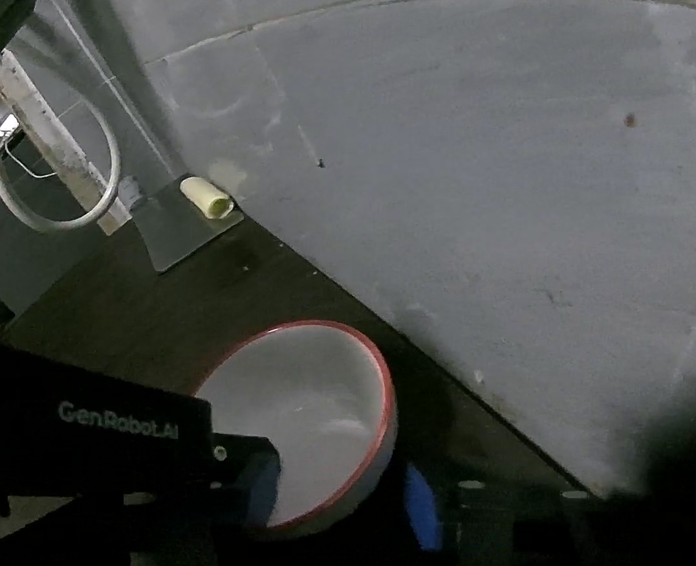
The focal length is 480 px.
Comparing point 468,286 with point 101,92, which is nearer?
point 468,286

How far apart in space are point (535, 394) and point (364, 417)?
5.9cm

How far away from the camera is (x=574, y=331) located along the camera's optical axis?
0.096 m

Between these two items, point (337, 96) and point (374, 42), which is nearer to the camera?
point (374, 42)

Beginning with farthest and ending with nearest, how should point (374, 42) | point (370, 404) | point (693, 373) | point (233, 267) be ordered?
1. point (233, 267)
2. point (370, 404)
3. point (374, 42)
4. point (693, 373)

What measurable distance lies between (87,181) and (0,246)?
1.529 ft

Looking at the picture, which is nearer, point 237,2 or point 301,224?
point 237,2

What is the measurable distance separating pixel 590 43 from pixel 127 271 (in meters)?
0.403

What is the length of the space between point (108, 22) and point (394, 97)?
0.323m

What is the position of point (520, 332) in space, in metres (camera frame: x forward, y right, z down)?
(0.119, 0.045, 0.012)

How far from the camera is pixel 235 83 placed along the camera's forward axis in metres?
0.177

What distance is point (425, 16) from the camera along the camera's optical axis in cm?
7.2

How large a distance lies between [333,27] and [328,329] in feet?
0.323

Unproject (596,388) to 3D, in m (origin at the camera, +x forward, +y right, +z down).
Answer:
(0.100, 0.058, 0.023)

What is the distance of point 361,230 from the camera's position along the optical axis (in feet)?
0.566

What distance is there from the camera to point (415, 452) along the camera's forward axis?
0.546 feet

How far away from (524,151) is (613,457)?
3.37 inches

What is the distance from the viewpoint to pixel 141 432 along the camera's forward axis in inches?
3.34

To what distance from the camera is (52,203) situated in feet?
3.099

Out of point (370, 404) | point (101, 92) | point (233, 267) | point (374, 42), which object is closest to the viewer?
point (374, 42)

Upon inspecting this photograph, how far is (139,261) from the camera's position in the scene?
0.390 m

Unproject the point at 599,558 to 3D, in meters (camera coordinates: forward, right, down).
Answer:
(0.059, 0.040, 0.041)

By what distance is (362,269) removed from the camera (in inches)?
8.02
